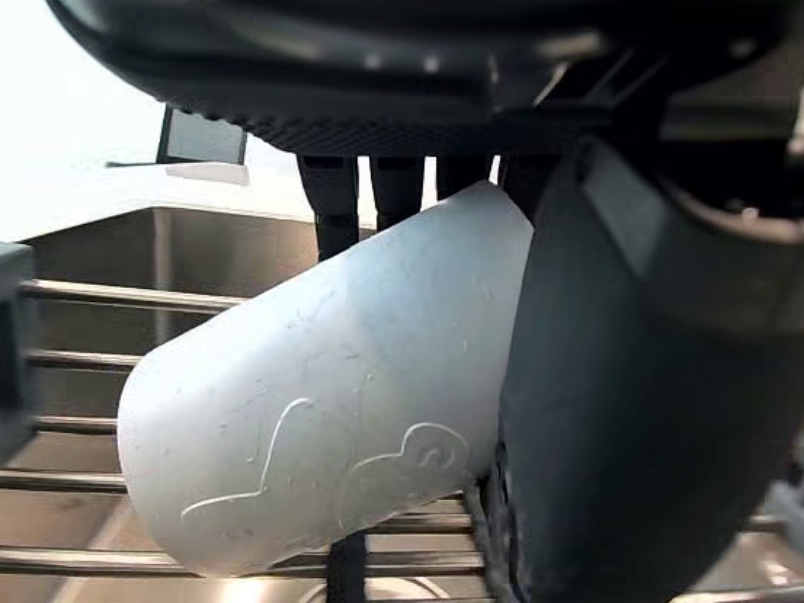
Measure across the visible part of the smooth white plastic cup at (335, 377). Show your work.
True size ≈ 5.9 cm
Endpoints: (287, 281), (403, 509)
Size in pixels = √((403 - 287)² + (509 - 281)²) = 256 px
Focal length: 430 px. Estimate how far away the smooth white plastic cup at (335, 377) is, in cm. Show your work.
Distance = focal length × true size / size in pixels = 430 × 5.9 / 256 = 9.9 cm
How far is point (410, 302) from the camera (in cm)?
8.7
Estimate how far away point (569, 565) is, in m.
0.061
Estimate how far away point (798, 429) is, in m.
0.047
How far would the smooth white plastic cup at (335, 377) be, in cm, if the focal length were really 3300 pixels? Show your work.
Distance = focal length × true size / size in pixels = 3300 × 5.9 / 256 = 76.1 cm
